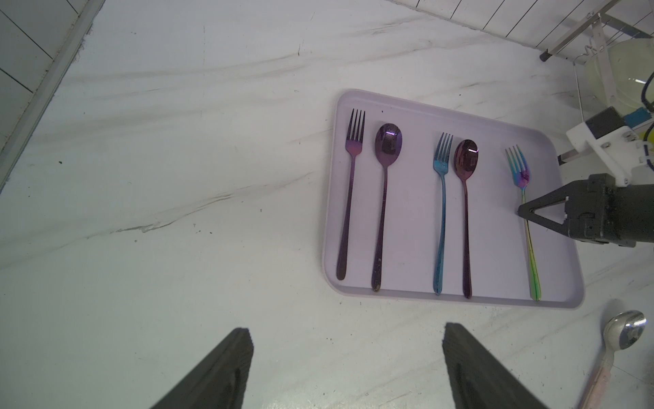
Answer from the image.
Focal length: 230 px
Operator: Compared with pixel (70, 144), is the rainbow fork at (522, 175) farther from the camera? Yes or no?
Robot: yes
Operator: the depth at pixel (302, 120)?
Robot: 31.6 centimetres
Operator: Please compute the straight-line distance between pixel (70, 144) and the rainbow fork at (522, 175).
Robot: 60.3 centimetres
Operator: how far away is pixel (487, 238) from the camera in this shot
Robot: 32.7 centimetres
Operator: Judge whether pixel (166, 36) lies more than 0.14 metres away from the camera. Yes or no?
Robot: yes
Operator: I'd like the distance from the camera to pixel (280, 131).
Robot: 30.6 centimetres
